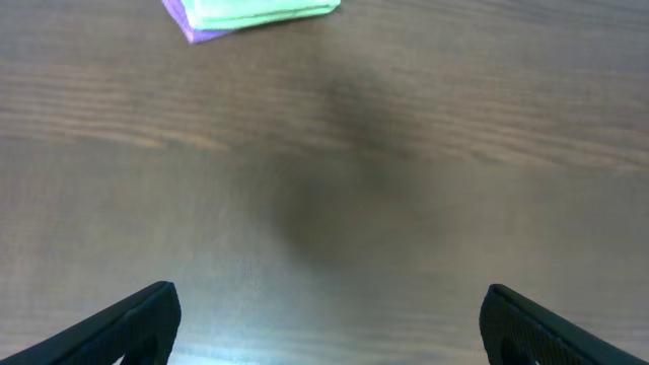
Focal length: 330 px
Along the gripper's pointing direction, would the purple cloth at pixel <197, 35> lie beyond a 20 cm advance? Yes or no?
yes
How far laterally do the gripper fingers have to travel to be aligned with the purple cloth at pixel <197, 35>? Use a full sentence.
Laterally, the purple cloth at pixel <197, 35> lies away from the gripper tips by 13.1 cm to the left.
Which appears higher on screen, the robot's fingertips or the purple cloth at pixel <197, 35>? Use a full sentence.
In the image, the purple cloth at pixel <197, 35> appears higher than the robot's fingertips.
